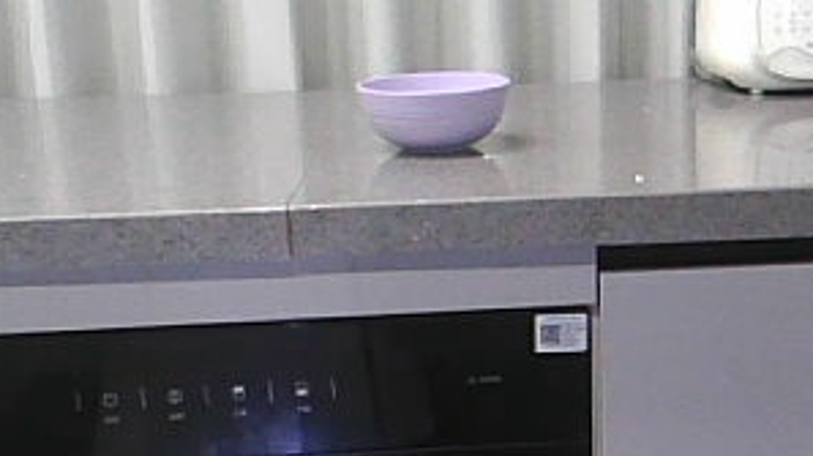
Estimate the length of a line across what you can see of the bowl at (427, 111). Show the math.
True size ≈ 11.2 cm
Opposite edges: (366, 111), (500, 111)
Size in pixels = 500 − 366 = 134 px
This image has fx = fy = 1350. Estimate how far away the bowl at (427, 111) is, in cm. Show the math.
Distance = focal length × true size / size in pixels = 1350 × 11.2 / 134 = 112.8 cm
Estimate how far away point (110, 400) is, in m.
1.009
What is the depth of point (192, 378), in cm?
101.0
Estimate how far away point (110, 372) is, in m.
1.004
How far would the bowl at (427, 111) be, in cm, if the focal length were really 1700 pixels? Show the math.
Distance = focal length × true size / size in pixels = 1700 × 11.2 / 134 = 142.1 cm
